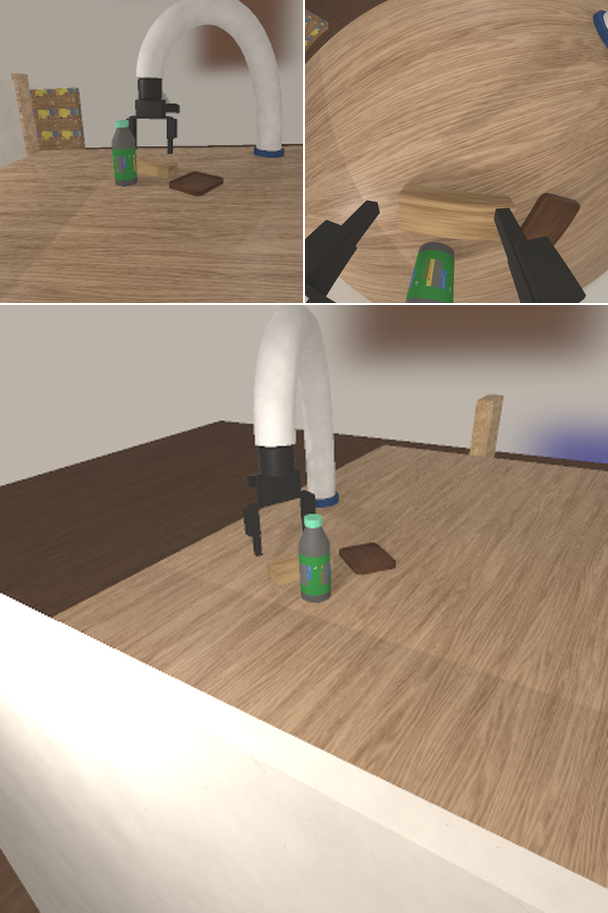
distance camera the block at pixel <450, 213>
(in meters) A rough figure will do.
The image puts the block at pixel <450, 213> at a depth of 0.14 m.
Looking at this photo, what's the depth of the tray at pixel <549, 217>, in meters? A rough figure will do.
The tray at pixel <549, 217> has a depth from the camera of 0.17 m.
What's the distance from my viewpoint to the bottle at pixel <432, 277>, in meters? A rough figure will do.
From the viewpoint of this photo, the bottle at pixel <432, 277> is 0.12 m away.
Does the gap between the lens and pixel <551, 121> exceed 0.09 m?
Yes
